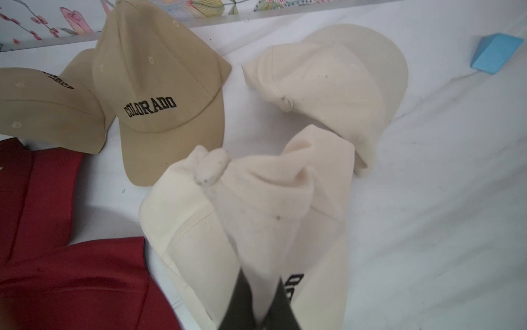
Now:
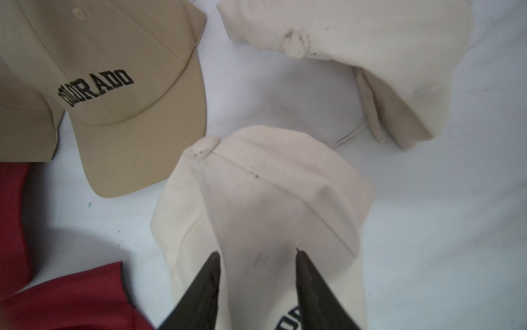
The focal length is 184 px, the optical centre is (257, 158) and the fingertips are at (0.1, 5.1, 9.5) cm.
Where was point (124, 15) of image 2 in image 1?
[179, 63]
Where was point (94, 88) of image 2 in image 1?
[152, 108]
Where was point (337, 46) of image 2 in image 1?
[308, 108]
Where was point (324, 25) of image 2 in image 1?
[302, 97]
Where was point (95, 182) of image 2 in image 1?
[132, 174]
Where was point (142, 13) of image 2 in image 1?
[190, 63]
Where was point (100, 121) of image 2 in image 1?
[146, 129]
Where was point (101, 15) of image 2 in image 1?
[165, 62]
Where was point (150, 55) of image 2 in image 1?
[190, 90]
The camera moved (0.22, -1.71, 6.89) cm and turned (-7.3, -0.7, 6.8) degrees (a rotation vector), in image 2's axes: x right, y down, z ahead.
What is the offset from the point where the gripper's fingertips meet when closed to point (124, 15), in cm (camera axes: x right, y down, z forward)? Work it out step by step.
Same point in image 1: (179, 63)
Lens distortion: small
Without the rotation = (179, 63) rotated by (7.3, 0.7, -6.8) degrees = (163, 43)
Parallax in x = 163 - 124 = 39 px
Pixels from centre = 163 - 257 = -94 px
Depth = (focal length · move right - pixels from centre · move ahead) / parallax = (184 · 0.22 - (-94) · 6.89) / 39 = (40.48 - (-647.66)) / 39 = 688.14 / 39 = 17.6 cm
Right of the camera ≈ -12.7 cm
Down from the camera ≈ -12.7 cm
Offset = (right, down, depth) - fingertips = (-12.7, -12.7, 17.6) - (0.1, 5.1, 9.5) = (-12.8, -17.8, 8.1) cm
Between the fingers? no
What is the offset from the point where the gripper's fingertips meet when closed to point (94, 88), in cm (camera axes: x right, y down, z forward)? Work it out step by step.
Same point in image 1: (152, 108)
Lens distortion: small
Without the rotation = (152, 108) rotated by (7.3, 0.7, -6.8) degrees = (144, 96)
Parallax in x = 144 - 94 = 50 px
Pixels from centre = 144 - 257 = -113 px
Depth = (focal length · move right - pixels from centre · move ahead) / parallax = (184 · 0.22 - (-113) · 6.89) / 50 = (40.48 - (-778.57)) / 50 = 819.05 / 50 = 16.4 cm
Right of the camera ≈ -14.5 cm
Down from the camera ≈ -5.7 cm
Offset = (right, down, depth) - fingertips = (-14.5, -5.7, 16.4) - (0.1, 5.1, 9.5) = (-14.6, -10.8, 6.9) cm
Between the fingers? no
